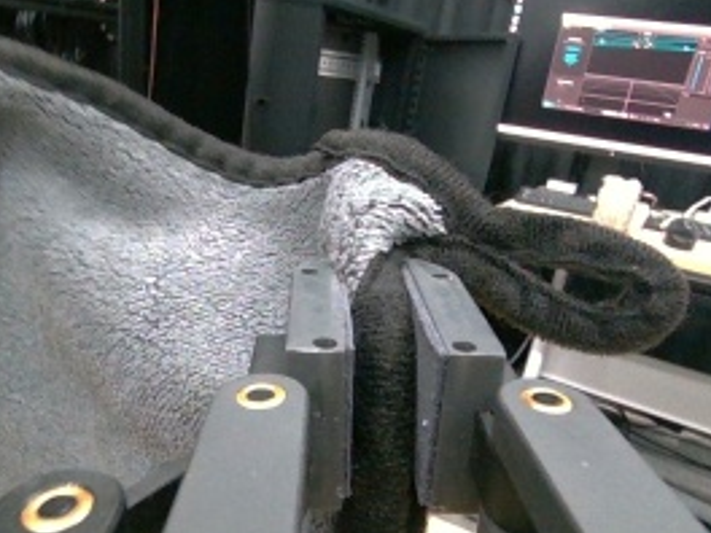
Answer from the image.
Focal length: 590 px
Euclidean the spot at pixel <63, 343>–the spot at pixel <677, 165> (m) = 1.54
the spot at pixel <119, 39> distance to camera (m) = 1.27
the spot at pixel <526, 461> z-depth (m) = 0.06
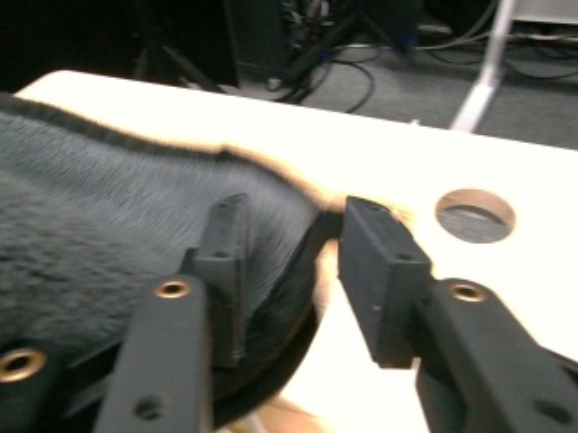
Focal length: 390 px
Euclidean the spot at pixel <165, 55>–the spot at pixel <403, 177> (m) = 1.29
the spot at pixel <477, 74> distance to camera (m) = 1.50
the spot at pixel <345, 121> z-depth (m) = 0.35
